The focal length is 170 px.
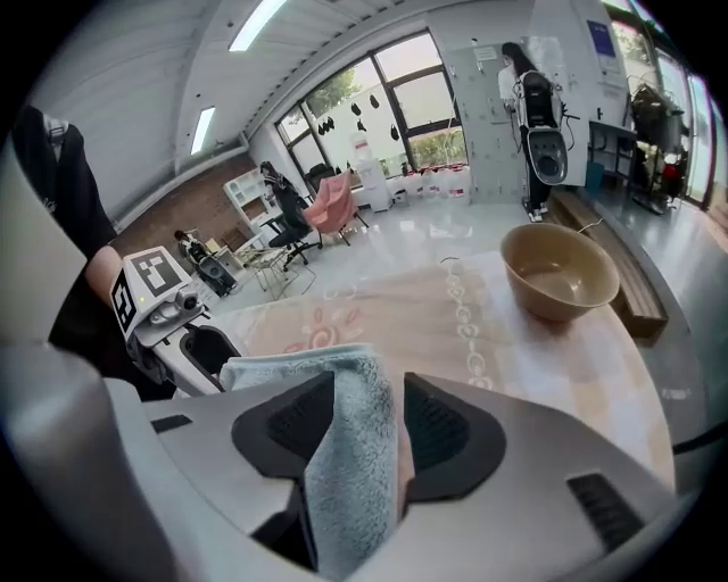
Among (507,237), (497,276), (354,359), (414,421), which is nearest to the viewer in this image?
(414,421)

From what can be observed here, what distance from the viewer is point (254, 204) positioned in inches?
138.56

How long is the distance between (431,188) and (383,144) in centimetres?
125.4

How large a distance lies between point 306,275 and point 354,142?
7.037 ft

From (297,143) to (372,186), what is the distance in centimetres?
237.1

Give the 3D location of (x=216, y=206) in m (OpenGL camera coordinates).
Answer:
(-3.389, 1.866, -2.891)

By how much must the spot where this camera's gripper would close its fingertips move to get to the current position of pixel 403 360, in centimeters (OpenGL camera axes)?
(4.0, -1.4, -4.5)

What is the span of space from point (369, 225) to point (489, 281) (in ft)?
8.079

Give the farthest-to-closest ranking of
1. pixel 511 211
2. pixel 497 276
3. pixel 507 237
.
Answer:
pixel 511 211 > pixel 497 276 > pixel 507 237

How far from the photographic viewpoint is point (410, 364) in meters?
0.146

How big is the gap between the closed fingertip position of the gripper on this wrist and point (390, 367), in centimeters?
5.7

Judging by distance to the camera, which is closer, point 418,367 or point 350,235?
point 418,367

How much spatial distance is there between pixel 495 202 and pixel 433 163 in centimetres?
124.3

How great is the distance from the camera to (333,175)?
2929 mm

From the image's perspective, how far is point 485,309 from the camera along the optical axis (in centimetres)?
15.4

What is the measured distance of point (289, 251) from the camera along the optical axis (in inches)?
96.78

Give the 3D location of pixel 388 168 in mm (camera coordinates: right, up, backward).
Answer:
(383, 2199, -2742)

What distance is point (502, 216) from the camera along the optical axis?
60.23 inches

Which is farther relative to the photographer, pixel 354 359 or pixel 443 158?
pixel 443 158

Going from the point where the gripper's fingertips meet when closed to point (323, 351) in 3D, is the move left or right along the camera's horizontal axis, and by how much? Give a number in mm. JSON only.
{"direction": "left", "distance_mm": 29}

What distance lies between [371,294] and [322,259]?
2093 millimetres

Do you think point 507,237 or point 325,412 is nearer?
point 325,412

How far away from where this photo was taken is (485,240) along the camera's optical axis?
1.379m

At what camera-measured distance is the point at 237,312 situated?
35.1 cm

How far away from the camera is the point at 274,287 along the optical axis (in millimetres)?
2118

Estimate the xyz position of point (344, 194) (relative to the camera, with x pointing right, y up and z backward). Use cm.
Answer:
(-30.7, 123.9, -207.6)

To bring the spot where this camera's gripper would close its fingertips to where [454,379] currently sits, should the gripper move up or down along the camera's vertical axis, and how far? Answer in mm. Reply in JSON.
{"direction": "down", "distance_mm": 21}
